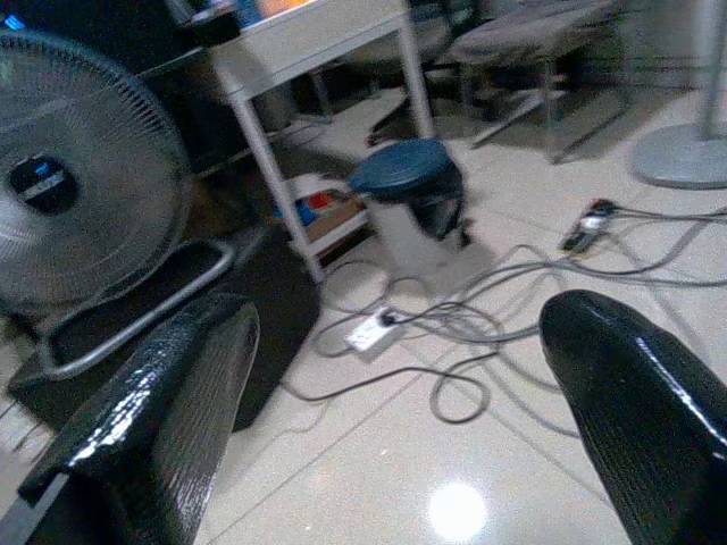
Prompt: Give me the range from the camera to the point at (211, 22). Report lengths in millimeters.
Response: 935 mm

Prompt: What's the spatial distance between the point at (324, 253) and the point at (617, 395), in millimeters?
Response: 1315 mm

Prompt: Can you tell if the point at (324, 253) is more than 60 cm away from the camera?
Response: yes

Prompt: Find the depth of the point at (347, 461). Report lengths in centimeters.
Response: 91.1 cm

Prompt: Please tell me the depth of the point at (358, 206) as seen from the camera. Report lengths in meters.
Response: 1.407 m

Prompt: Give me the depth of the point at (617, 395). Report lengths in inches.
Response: 3.0 in

